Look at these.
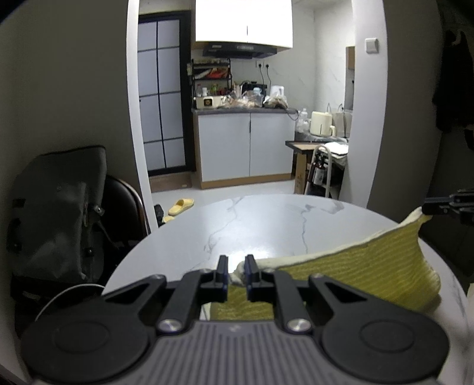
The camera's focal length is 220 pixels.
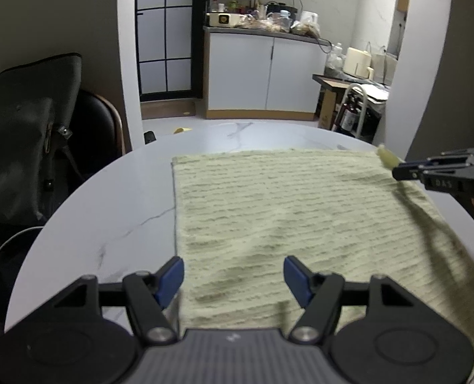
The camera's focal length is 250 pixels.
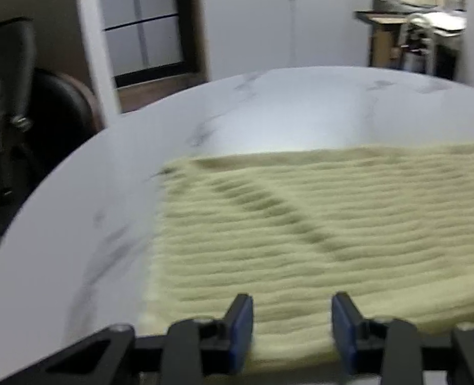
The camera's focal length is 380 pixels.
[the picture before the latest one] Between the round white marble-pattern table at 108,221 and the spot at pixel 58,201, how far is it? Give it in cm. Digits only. 34.1
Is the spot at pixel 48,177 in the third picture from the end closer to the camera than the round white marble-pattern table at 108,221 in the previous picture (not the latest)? no
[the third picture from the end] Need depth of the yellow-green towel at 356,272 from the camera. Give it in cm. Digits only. 18.7
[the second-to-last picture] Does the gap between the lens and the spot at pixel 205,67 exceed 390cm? no
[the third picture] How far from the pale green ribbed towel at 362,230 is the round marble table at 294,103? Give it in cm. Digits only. 20.1
